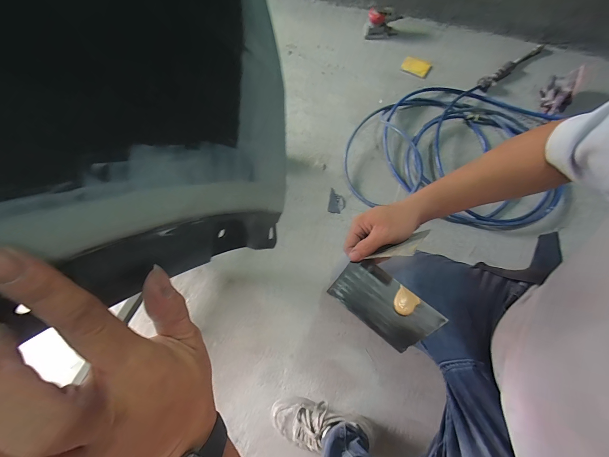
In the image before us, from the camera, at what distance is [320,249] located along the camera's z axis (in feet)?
2.959

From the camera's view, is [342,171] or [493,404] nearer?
[493,404]

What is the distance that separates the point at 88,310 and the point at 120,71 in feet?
0.907

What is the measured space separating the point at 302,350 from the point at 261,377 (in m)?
0.141

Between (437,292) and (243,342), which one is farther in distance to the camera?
(243,342)

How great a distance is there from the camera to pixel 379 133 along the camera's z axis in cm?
97.9

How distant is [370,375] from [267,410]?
0.307 meters

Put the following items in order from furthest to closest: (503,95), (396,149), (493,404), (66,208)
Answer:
(503,95) → (396,149) → (493,404) → (66,208)

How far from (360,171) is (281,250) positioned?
40.3cm

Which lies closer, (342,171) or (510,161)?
(510,161)

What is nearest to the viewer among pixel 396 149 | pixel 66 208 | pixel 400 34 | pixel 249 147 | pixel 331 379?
pixel 66 208

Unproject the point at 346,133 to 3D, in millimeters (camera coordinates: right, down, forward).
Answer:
(165, -376, 1051)

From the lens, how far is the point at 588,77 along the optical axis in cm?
112.1

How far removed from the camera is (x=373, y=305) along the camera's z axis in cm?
36.8

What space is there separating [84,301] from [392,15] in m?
1.474

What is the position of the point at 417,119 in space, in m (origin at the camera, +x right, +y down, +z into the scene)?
(0.464, -0.447, 1.090)

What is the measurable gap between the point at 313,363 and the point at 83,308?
760 millimetres

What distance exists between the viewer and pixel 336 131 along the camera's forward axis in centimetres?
105.3

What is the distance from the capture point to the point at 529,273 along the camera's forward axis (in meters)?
0.482

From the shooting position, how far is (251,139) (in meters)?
0.222

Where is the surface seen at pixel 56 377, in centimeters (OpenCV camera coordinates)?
(-27.4, 16.5, 29.5)

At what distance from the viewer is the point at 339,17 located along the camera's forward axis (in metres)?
1.190

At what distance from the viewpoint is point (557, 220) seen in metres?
0.844
